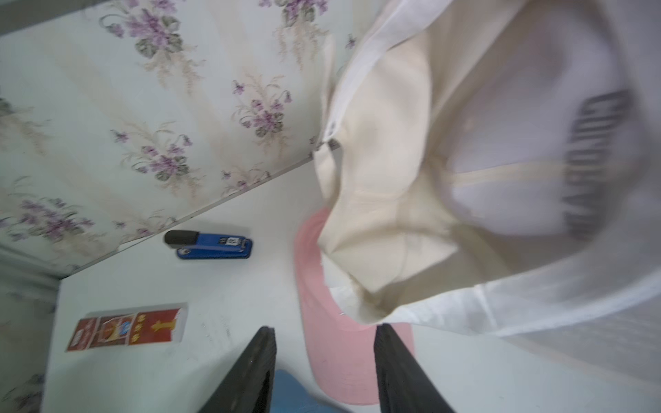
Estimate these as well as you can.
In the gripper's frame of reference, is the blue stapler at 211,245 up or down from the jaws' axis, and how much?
Shift 16.7 centimetres down.
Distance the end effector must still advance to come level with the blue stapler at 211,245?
Roughly 28.5 centimetres ahead of the tips.
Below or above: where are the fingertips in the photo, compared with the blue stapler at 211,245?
In the photo, the fingertips are below the blue stapler at 211,245.
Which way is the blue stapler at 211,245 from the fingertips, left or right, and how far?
Looks like 21.0 centimetres to the left.
